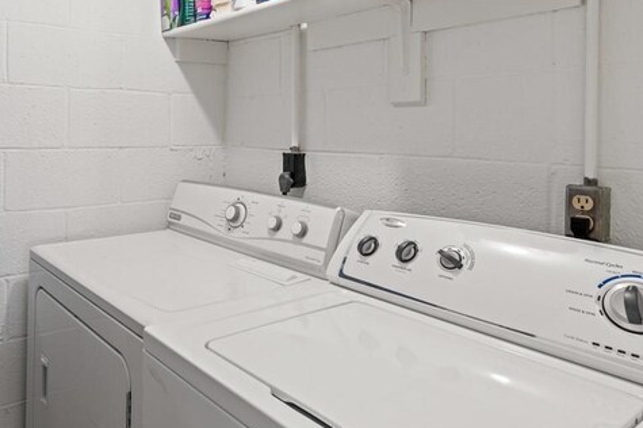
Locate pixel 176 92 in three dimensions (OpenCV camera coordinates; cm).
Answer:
(-53, -44, 203)

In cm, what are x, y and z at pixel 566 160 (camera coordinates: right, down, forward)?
(51, -11, 119)

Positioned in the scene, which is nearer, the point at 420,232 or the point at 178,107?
the point at 420,232

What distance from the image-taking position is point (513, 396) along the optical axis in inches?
31.3

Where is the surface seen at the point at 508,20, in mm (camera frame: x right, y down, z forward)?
(415, -430, 1269)

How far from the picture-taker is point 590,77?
1.13 metres

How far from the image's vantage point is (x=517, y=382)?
837 millimetres

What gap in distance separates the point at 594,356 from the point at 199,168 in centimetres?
157

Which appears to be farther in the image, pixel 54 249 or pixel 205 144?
pixel 205 144

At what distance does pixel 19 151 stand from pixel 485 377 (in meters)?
1.53

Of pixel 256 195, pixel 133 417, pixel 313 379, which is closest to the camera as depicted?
pixel 313 379

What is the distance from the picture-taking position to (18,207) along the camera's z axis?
173 centimetres

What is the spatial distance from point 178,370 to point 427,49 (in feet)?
3.23

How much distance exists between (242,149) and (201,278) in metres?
0.81

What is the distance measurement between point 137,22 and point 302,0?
2.58 feet

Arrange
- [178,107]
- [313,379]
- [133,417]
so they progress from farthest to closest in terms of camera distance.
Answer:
[178,107]
[133,417]
[313,379]

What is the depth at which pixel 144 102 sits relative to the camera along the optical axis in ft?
6.43

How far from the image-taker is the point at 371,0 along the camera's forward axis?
1438mm

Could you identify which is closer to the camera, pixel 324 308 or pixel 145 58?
pixel 324 308

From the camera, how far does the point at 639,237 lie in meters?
1.11

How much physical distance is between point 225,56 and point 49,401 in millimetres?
1328

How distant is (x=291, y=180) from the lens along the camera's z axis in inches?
70.1

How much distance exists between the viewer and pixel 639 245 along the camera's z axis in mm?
1109
